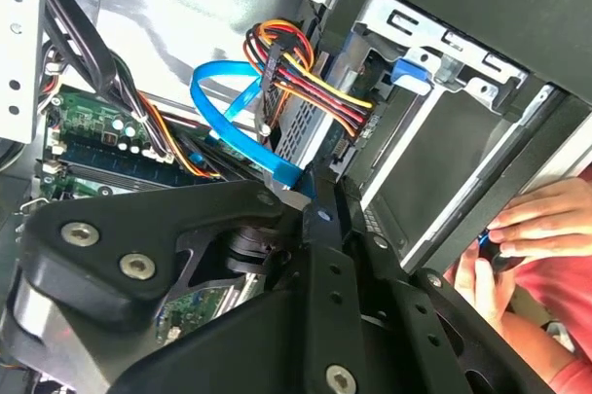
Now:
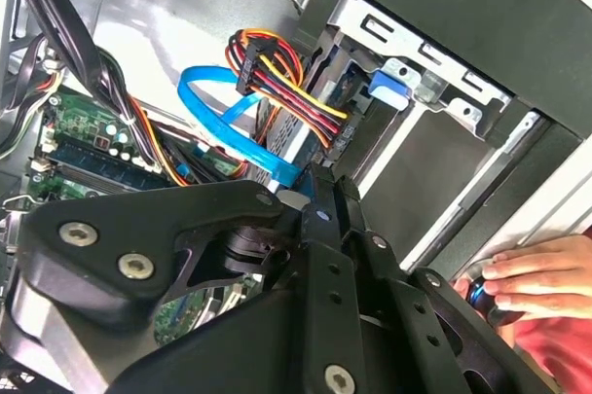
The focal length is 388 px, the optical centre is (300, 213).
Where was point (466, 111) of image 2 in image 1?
[484, 89]
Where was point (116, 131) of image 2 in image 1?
[122, 126]
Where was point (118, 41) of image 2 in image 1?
[112, 32]
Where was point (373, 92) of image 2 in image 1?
[397, 81]
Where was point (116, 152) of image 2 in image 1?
[125, 146]
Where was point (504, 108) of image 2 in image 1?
[521, 84]
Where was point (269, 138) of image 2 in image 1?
[282, 123]
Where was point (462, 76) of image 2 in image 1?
[483, 59]
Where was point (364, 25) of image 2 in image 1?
[390, 21]
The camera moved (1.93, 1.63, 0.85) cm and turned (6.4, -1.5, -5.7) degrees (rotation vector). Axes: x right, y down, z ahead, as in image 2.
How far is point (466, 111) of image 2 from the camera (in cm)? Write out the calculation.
In image 1: (484, 89)
Lens distortion: small
Corrected for the turn = (484, 89) rotated by (-6.4, 1.5, 5.7) degrees = (501, 153)
Parallax in y = 153 - 111 = 42 px
Pixels from centre = 153 - 213 = -60 px
Depth = (focal length * move down - pixels from centre * move ahead) / parallax = (388 * 1.63 - (-60) * 0.85) / 42 = (632.44 - (-51)) / 42 = 683.44 / 42 = 16.3 cm
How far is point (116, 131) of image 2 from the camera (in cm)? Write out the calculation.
In image 1: (122, 126)
Lens distortion: small
Corrected for the turn = (122, 126) rotated by (-6.4, 1.5, 5.7) degrees = (145, 155)
Parallax in x = 145 - 116 = 29 px
Pixels from centre = 145 - 300 = -155 px
Depth = (focal length * move right - pixels from centre * move ahead) / parallax = (388 * 1.93 - (-155) * 0.85) / 29 = (748.84 - (-131.75)) / 29 = 880.59 / 29 = 30.4 cm
